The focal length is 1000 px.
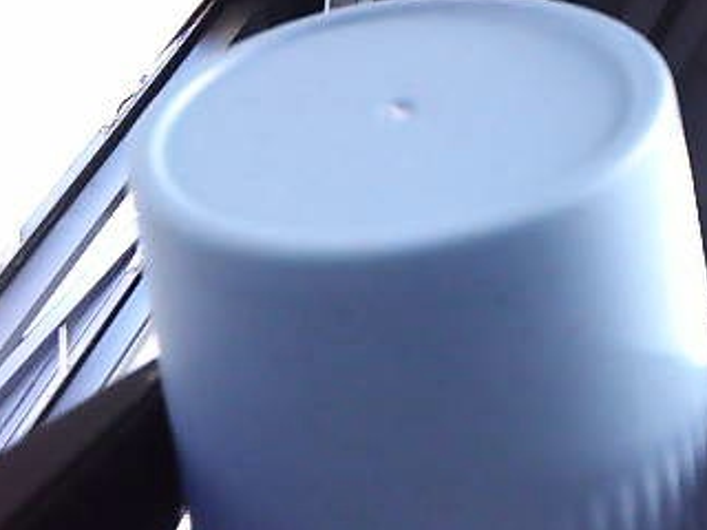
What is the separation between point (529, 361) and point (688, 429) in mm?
23

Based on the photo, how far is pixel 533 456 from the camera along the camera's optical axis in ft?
0.309

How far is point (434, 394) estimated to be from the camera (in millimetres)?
92

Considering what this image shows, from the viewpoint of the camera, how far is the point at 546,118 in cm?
9.8

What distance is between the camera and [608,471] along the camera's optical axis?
0.097 m

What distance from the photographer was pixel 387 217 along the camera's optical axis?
0.297ft

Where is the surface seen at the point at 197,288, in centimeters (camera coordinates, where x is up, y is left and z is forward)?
(-0.2, 1.4, 9.6)

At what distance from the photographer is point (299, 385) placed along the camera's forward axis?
3.69 inches

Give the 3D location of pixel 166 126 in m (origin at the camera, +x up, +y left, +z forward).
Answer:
(0.014, 0.019, 0.105)

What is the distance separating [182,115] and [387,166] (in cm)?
2.4

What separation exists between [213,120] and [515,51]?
0.108 ft

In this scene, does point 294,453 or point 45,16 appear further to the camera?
point 45,16

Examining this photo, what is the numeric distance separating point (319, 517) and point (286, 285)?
0.077 feet

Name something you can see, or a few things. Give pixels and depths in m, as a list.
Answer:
- pale blue cup [414,237]: 0.088 m

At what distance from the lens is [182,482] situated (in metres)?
0.119

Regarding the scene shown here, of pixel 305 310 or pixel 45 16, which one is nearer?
pixel 305 310

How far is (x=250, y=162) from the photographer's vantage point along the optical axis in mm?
99
